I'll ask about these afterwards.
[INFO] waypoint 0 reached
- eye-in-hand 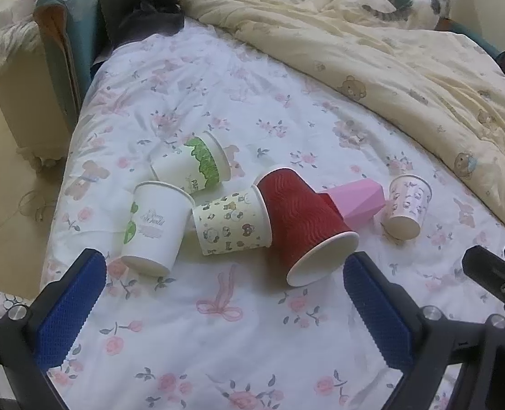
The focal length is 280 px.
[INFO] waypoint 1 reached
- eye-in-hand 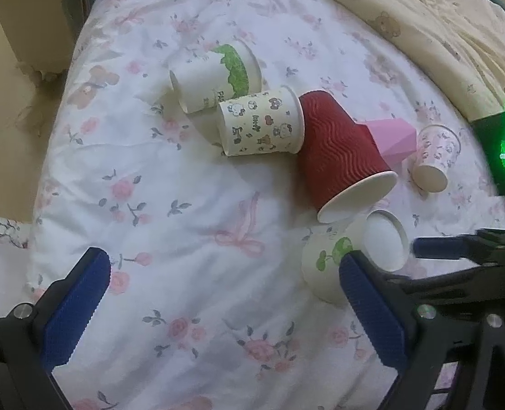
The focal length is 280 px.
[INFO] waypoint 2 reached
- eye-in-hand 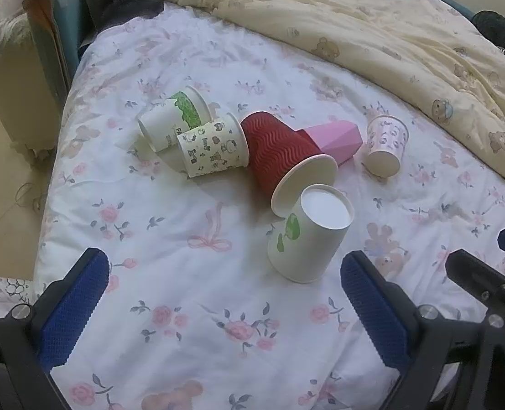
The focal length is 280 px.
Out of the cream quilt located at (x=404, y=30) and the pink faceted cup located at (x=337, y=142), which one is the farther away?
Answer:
cream quilt
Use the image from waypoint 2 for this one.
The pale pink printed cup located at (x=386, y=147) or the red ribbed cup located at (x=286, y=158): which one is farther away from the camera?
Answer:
pale pink printed cup
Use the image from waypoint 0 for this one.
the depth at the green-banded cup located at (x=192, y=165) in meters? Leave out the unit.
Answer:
0.311
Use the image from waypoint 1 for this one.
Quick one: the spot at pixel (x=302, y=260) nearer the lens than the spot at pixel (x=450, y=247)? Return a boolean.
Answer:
false
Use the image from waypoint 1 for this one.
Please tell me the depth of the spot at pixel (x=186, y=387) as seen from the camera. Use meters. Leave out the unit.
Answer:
0.184
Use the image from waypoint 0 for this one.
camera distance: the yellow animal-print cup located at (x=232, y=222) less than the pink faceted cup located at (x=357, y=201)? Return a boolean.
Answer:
true
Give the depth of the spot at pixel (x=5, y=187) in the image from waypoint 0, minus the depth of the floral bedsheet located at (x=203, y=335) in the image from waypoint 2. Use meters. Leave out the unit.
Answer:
0.561
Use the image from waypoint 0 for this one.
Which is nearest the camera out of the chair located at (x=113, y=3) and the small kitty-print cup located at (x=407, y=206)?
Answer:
small kitty-print cup
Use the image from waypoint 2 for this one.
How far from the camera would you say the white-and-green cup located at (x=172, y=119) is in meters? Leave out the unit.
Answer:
0.322
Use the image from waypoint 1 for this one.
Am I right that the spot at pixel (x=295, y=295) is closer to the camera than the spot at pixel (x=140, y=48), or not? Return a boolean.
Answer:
true
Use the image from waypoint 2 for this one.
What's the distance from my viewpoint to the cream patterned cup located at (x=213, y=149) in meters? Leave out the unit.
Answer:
0.302
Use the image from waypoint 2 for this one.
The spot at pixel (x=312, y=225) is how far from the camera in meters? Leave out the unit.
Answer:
0.229
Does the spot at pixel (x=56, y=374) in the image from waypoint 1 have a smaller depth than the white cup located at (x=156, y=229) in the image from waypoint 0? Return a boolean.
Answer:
true
